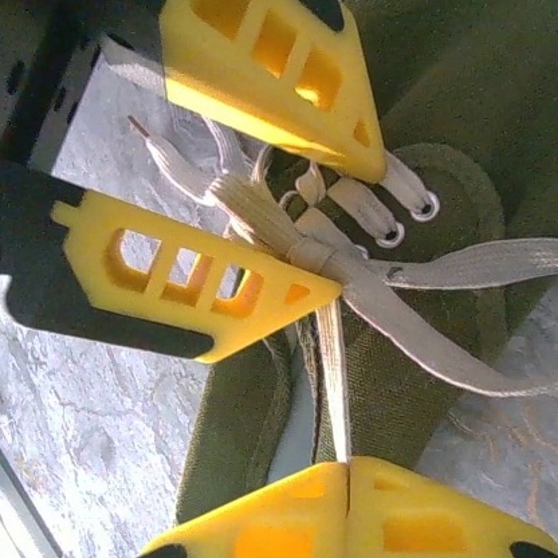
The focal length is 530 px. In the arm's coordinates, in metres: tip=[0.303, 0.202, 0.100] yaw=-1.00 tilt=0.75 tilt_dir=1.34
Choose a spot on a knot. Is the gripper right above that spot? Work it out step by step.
Knot: pixel (313, 254)
Spot straight below the gripper: (492, 414)
Offset right in the image ≈ -0.024 m
Offset up in the image ≈ 0.046 m
Image right, in the arm's axes = (cos(yaw), sin(yaw)) = (cos(-1.00), sin(-1.00)) = (0.540, -0.841)
Image up, in the arm's axes = (-sin(yaw), cos(yaw)) = (0.841, 0.540)
Move = offset right × image right + offset up × image up = -0.024 × (0.540, -0.841) + 0.046 × (0.841, 0.540) = (0.026, 0.045) m
New position = tip + move = (0.303, 0.202) + (0.026, 0.045) = (0.329, 0.247) m
Distance to move = √(0.026² + 0.045²) = 0.052 m
Lined up (within 0.02 m)? 0.052 ≥ 0.02, so no
